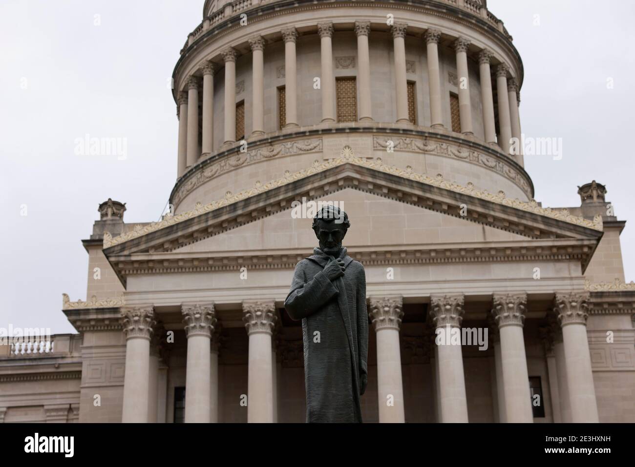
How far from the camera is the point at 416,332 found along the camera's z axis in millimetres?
42688

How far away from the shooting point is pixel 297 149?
5381 cm

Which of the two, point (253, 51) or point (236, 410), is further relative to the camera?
point (253, 51)

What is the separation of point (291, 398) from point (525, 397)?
9.96m

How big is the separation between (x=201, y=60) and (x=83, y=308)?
22.1 metres

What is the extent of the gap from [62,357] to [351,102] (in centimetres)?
2066

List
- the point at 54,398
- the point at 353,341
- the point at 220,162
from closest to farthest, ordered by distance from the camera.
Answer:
the point at 353,341 → the point at 54,398 → the point at 220,162

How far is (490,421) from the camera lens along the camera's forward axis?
41094 millimetres

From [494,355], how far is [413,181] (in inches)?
313

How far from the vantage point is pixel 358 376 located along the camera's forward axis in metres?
10.3

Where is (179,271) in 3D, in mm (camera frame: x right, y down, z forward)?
(-5049, 1394, 38750)

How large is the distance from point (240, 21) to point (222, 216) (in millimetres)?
23502

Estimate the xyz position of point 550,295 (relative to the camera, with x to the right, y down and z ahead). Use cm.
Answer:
(834, 222, 3794)

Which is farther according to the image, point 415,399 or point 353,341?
point 415,399

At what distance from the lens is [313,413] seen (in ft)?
32.7

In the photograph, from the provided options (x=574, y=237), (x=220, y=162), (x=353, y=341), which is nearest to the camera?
(x=353, y=341)

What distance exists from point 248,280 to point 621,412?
15.4 m

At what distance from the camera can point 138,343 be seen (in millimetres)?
37969

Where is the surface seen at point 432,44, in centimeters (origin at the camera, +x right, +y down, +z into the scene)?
(629, -1037, 5794)

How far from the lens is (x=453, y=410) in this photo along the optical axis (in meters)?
36.4

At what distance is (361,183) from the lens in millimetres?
39125

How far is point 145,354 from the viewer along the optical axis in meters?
37.9

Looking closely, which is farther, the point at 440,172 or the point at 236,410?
the point at 440,172
